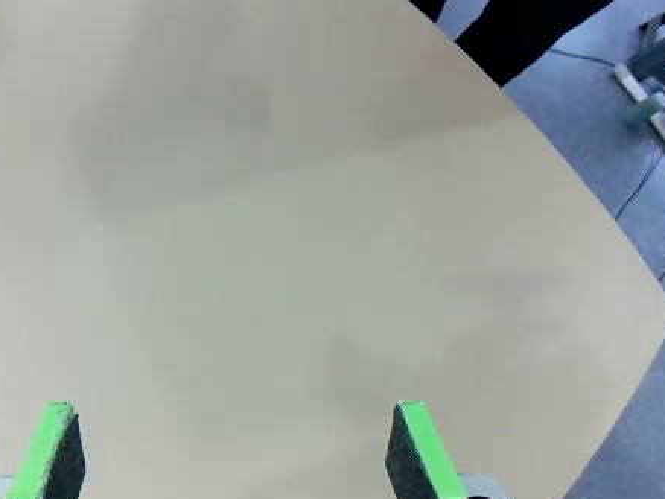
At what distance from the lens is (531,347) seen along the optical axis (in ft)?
1.431

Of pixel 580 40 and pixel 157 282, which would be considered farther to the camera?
pixel 580 40

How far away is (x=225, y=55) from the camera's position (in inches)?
16.21

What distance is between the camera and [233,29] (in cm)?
41.6

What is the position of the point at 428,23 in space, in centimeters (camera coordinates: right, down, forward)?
(9.0, -20.6, 47.0)

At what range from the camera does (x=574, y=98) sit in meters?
1.627

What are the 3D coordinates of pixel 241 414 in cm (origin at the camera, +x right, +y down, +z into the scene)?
(-6.4, 11.7, 37.4)

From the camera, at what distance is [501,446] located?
415 mm

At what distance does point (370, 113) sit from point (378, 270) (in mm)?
128

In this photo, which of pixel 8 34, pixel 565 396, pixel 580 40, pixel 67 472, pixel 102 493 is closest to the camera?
pixel 67 472

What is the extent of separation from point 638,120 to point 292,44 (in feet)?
5.285

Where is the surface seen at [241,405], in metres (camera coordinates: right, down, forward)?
(-0.064, 0.110, 0.375)

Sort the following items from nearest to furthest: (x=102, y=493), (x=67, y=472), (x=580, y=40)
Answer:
(x=67, y=472) → (x=102, y=493) → (x=580, y=40)

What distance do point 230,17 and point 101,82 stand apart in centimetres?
11.7

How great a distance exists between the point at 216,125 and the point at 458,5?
142.4 centimetres

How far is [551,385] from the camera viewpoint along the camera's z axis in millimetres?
435

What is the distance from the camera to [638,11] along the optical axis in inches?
71.62

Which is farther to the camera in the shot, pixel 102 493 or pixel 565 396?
pixel 565 396

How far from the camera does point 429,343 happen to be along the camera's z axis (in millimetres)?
415

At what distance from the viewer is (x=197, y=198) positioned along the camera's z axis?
39.4 cm

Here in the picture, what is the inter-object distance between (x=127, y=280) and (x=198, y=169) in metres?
0.098

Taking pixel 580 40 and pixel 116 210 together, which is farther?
pixel 580 40

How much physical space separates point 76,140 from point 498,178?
342mm
